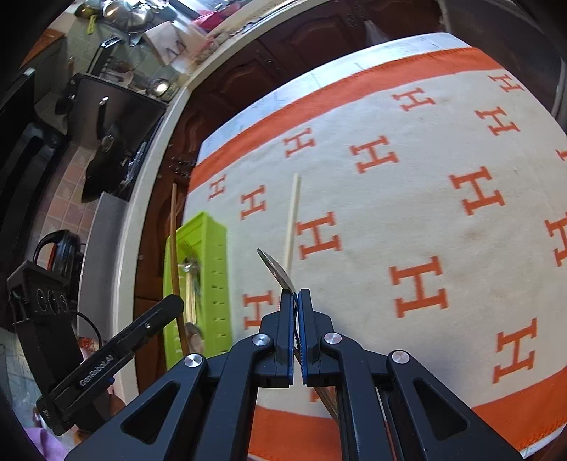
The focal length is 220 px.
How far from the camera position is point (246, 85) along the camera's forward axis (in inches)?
27.97

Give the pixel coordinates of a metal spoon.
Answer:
[275, 268]

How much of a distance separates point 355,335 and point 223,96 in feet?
3.200

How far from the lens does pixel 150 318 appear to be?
0.138 metres

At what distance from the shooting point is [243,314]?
25.6cm

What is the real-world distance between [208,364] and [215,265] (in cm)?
22.2

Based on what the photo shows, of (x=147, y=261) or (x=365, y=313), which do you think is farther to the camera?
(x=147, y=261)

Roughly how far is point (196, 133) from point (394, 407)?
87.9 centimetres

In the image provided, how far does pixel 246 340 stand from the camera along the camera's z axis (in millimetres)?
78

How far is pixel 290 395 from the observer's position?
19.1 centimetres

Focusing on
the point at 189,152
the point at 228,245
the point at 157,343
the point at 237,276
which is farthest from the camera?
the point at 189,152

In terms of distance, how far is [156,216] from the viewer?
48.3cm

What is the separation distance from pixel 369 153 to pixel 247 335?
257 mm

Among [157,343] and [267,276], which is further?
[157,343]

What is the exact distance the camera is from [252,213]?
298 millimetres

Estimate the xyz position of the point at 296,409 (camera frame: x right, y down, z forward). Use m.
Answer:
(0.003, 0.174, 0.182)

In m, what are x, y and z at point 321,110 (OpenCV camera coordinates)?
(0.042, -0.203, 0.286)

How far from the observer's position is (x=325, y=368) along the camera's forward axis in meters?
0.068
